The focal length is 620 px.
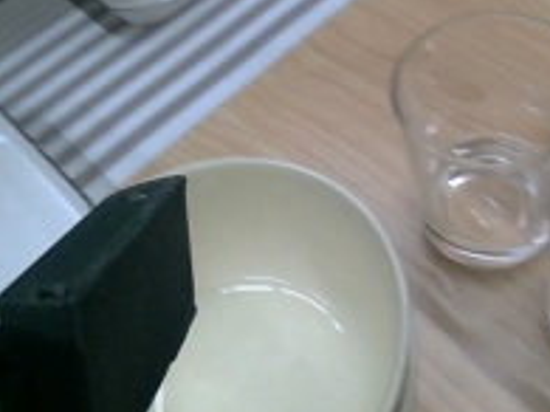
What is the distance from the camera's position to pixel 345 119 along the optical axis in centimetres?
32.1

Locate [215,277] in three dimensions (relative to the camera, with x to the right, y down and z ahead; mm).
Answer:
(-21, 27, 236)

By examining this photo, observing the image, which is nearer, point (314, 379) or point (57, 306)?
point (57, 306)

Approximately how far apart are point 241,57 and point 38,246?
0.492 feet

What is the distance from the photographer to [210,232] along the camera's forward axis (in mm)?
226

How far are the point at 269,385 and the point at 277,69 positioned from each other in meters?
0.192

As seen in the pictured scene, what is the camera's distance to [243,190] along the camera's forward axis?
8.42 inches

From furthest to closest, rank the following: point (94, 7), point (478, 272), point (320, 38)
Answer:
point (94, 7), point (320, 38), point (478, 272)

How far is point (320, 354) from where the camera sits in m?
0.222

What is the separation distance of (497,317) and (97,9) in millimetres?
327

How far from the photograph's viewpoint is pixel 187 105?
354 mm

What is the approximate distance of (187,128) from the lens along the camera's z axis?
346mm

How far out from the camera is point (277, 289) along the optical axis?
0.771ft

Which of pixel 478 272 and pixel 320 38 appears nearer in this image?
pixel 478 272

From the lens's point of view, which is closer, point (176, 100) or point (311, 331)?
point (311, 331)

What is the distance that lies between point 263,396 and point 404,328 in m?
0.080

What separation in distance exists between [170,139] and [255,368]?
0.157 m

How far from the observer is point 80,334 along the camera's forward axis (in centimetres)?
6.9

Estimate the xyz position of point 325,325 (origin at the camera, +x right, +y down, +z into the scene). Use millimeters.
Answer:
(19, 44, 226)

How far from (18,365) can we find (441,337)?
0.672 ft

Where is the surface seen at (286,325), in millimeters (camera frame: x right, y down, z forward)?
(5, 44, 232)

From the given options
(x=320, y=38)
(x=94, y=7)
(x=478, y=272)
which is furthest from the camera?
(x=94, y=7)

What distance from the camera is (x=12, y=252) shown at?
0.324 m
